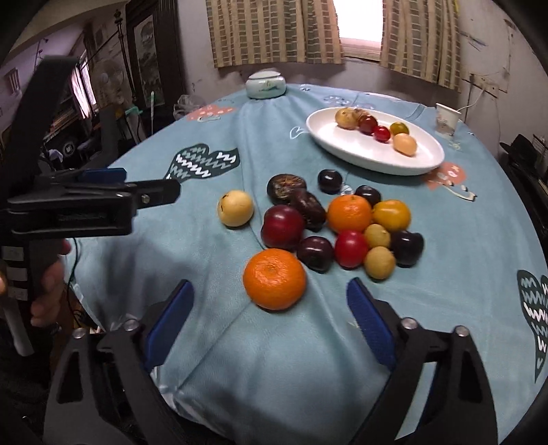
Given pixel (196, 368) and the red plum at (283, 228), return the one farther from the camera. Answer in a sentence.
In terms of distance to the camera, between pixel (196, 368) and the red plum at (283, 228) the larger belongs to the red plum at (283, 228).
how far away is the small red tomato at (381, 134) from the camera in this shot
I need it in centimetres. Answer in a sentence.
From where the picture was taken, the small red tomato at (381, 134) is about 31.6 centimetres away.
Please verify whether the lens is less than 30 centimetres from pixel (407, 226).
Yes
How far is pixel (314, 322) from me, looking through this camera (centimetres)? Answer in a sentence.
From the viewpoint of this photo, pixel (314, 322) is 14.2 centimetres away.
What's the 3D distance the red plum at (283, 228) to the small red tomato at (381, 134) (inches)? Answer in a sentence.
The distance of the red plum at (283, 228) from the small red tomato at (381, 134) is about 11.3 inches.
